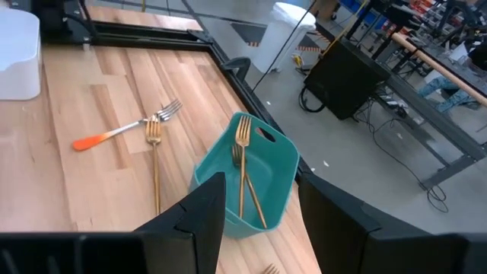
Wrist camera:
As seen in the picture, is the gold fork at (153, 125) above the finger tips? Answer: yes
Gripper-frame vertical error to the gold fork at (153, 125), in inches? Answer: 3.4 inches down
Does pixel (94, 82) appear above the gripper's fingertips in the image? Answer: yes
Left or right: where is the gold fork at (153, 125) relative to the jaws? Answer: left
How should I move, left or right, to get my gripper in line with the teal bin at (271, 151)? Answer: right
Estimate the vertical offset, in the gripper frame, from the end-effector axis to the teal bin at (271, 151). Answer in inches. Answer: 5.6 inches down
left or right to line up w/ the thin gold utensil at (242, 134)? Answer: left
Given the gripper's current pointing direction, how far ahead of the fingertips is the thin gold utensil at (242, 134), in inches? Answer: approximately 13.7 inches
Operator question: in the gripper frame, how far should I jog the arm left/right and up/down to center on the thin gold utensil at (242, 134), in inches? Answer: 0.4 inches left, 4.0 inches down
